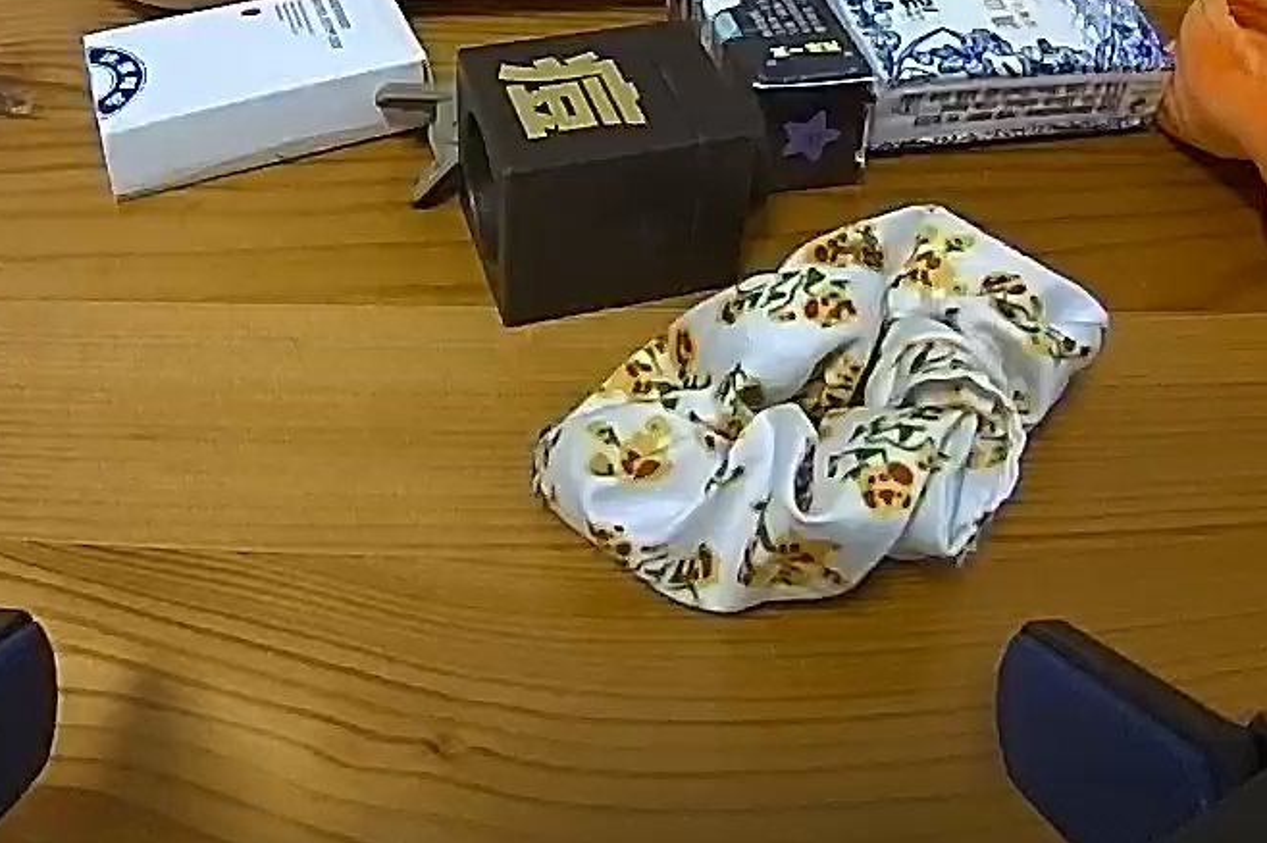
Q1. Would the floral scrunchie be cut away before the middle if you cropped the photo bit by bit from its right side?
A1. Yes

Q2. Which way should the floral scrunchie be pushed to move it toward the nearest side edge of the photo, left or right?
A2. Right

